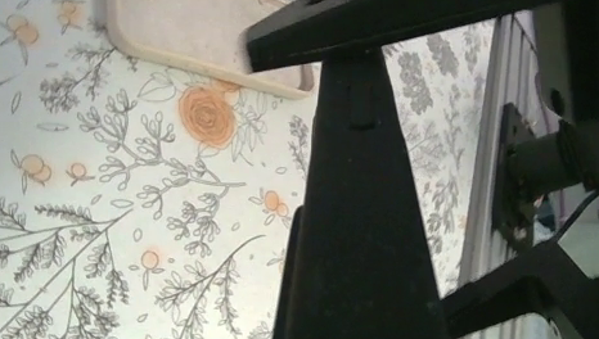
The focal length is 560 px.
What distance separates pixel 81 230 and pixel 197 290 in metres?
0.067

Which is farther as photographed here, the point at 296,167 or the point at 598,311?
the point at 296,167

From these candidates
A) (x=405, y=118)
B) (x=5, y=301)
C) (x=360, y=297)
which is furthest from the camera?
(x=405, y=118)

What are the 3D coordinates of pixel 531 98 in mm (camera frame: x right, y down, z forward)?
(326, -100, 753)

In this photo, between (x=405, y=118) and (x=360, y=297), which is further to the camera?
(x=405, y=118)

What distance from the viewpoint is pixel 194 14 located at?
34.9 centimetres

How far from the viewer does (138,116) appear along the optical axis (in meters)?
0.303

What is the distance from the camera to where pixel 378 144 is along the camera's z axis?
8.1cm

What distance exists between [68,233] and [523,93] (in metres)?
0.646

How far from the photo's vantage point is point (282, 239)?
34.9 centimetres

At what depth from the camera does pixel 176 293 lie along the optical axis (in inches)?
11.29

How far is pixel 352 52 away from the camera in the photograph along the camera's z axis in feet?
0.330

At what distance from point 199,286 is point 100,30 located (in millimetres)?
147

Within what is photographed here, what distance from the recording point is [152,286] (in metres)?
0.279

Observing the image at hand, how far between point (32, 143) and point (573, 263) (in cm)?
22.9

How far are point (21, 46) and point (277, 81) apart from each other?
0.536 ft

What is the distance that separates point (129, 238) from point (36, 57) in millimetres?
97

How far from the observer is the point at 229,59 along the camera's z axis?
35.7 centimetres

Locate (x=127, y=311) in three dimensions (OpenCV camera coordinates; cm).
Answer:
(-7.9, 6.6, 26.7)

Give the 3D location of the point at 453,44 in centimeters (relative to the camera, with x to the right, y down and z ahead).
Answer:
(17.9, -14.6, 63.1)

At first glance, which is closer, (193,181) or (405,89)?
(193,181)

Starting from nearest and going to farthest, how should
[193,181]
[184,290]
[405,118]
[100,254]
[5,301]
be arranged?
[5,301]
[100,254]
[184,290]
[193,181]
[405,118]

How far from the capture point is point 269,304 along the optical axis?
1.067 ft
